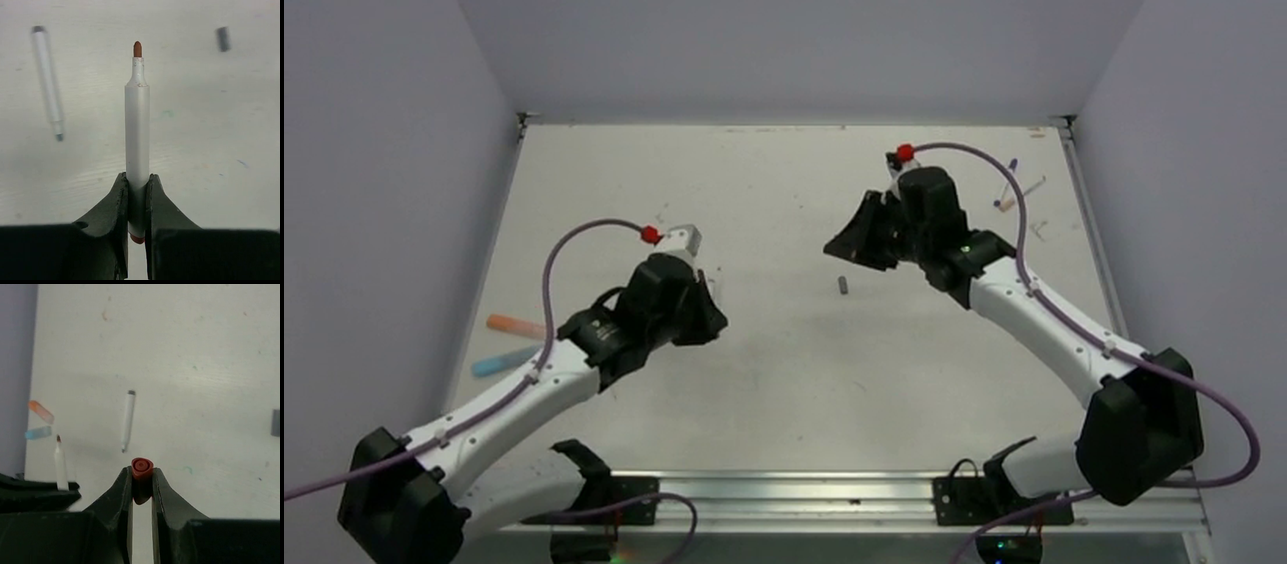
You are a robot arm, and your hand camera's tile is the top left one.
1. Give the depth of pixel [102, 37] relative to the camera. I need it in inches.
I'd estimate 10.0 inches.
2. Pixel [73, 198] and the white pen barrel at [136, 128]: which one is nearer to the camera?
The white pen barrel at [136, 128] is the nearer one.
3. I want the one farther from the camera, pixel [10, 121] or pixel [214, 210].
Pixel [214, 210] is farther.
4. Let me know whether pixel [26, 128] is farther from the camera than 5 inches.
Yes.
5. In the actual world, pixel [26, 128] is how far from the white pen barrel at [136, 128]? I need it in inches.
Around 6.5 inches.
